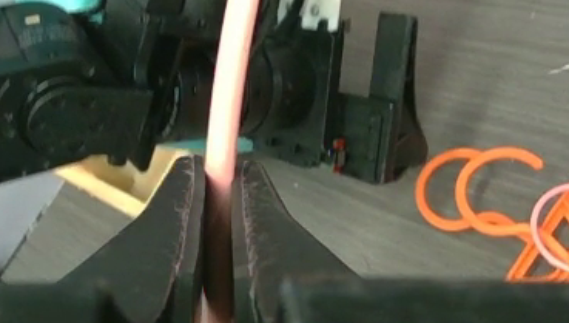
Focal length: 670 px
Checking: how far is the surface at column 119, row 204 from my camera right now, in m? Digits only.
0.572

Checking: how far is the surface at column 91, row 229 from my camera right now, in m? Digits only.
0.650

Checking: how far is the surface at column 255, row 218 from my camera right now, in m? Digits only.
0.106

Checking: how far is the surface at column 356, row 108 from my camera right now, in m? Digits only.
0.400

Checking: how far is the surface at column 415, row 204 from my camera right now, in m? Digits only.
0.494

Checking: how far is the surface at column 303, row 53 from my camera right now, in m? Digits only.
0.390

